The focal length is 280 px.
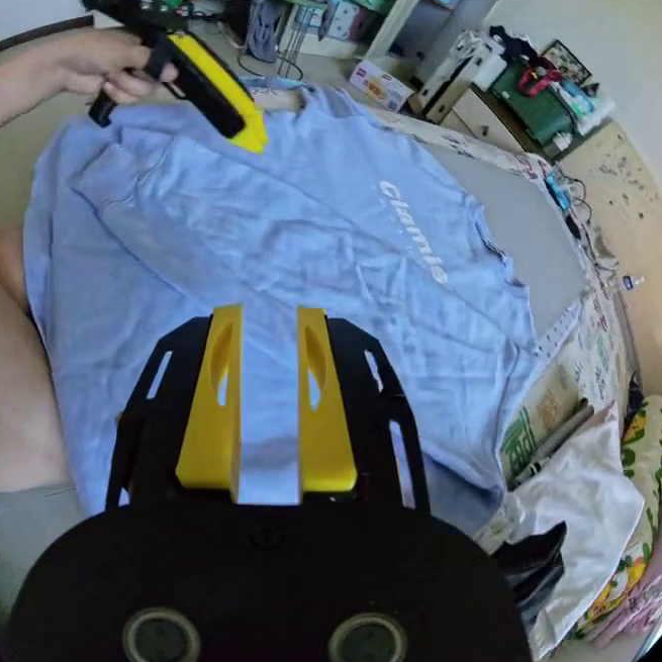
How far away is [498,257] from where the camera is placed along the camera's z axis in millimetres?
645

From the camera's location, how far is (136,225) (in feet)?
0.92

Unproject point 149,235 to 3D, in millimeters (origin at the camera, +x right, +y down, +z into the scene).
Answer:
(-216, -115, 285)

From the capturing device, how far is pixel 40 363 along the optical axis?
0.639ft

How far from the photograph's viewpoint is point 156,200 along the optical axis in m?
0.30

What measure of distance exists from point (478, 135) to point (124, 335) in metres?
2.50

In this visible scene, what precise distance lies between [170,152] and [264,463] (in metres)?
0.44

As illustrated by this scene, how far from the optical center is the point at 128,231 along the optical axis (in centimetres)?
27.2

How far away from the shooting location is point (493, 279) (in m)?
0.61

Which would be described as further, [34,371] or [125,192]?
[125,192]

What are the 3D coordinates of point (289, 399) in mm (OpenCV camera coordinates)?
(-47, 80, 324)

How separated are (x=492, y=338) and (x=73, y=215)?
2.385 ft

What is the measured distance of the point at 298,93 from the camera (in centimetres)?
56.9

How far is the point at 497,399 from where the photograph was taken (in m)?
0.49

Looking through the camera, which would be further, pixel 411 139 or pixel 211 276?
pixel 411 139

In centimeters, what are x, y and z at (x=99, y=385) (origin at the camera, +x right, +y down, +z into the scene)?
(-23.1, 6.0, 22.4)

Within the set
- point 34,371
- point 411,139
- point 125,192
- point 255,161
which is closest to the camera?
point 34,371

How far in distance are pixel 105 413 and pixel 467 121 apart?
2.63 metres

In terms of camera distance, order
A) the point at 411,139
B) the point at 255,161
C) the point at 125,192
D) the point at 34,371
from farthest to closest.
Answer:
1. the point at 411,139
2. the point at 255,161
3. the point at 125,192
4. the point at 34,371

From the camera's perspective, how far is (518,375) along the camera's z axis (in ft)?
1.75

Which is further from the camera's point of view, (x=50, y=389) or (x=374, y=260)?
(x=374, y=260)

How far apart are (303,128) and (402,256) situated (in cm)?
32.3

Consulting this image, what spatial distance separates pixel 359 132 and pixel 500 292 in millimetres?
484
